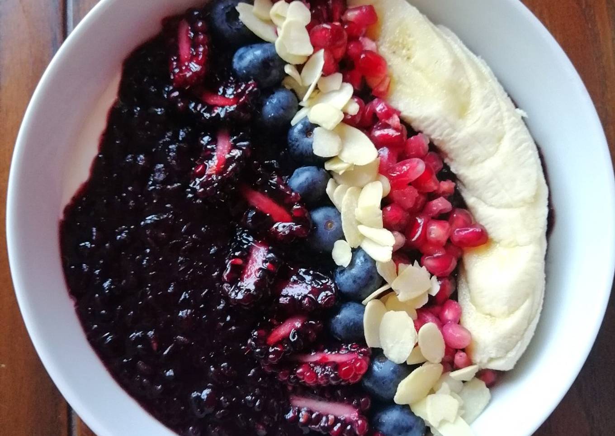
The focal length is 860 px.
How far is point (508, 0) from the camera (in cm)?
24.7
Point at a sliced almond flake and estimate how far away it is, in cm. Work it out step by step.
Location: (351, 217)
Edges: (349, 187), (353, 248)
Span in pixels = √((353 − 349)² + (248 − 187)²) = 61 px
Real span ≈ 1.8 cm
Distance from the camera = focal length × real span ÷ span in pixels = 860 × 1.8 ÷ 61 = 25.4 cm
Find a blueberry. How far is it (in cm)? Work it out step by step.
Location: (358, 277)
Edges: (349, 298), (367, 254)
Span in pixels = √((367 − 349)² + (298 − 254)²) = 48 px
Real span ≈ 1.4 cm
Distance from the camera = focal length × real span ÷ span in pixels = 860 × 1.4 ÷ 48 = 25.1 cm
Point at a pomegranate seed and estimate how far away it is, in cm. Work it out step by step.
Location: (406, 172)
Edges: (390, 181), (424, 162)
Span in pixels = √((424 − 390)² + (181 − 162)²) = 39 px
Real span ≈ 1.1 cm
Distance from the camera = focal length × real span ÷ span in pixels = 860 × 1.1 ÷ 39 = 24.3 cm
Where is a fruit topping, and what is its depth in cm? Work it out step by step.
Location: (189, 51)
Edges: (184, 88), (196, 11)
Span in pixels = √((196 − 184)² + (88 − 11)²) = 78 px
Real span ≈ 2.3 cm
Distance from the camera = focal length × real span ÷ span in pixels = 860 × 2.3 ÷ 78 = 25.4 cm
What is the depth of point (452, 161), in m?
0.262
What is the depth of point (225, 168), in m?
0.246
